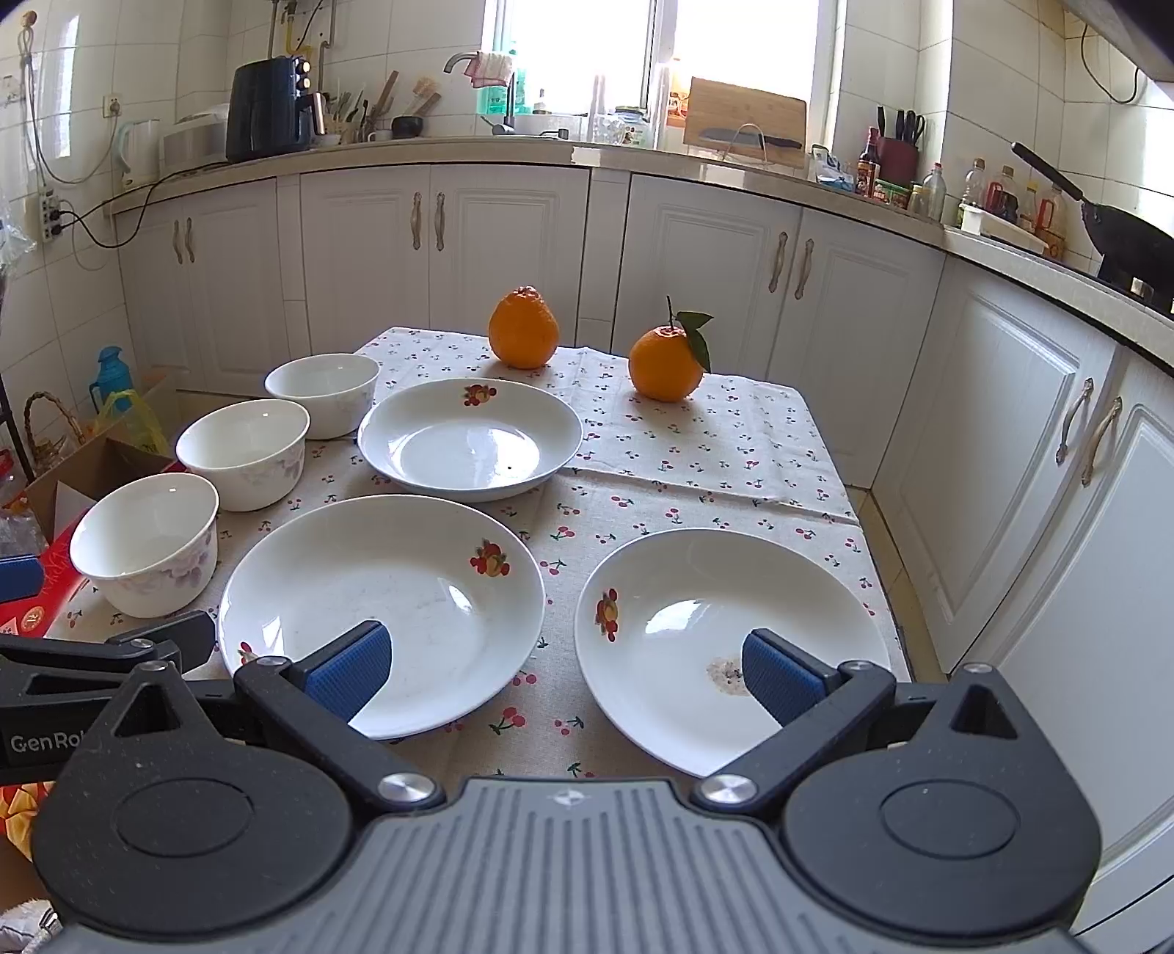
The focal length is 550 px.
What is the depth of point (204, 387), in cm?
152.3
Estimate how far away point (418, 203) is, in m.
1.123
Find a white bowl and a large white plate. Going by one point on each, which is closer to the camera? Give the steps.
White bowl: pixel (250, 445), depth ≈ 40.0 cm
Large white plate: pixel (454, 439), depth ≈ 47.5 cm
Compare the depths: 40.0 < 47.5
Closer to the camera: white bowl
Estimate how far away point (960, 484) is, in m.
0.897
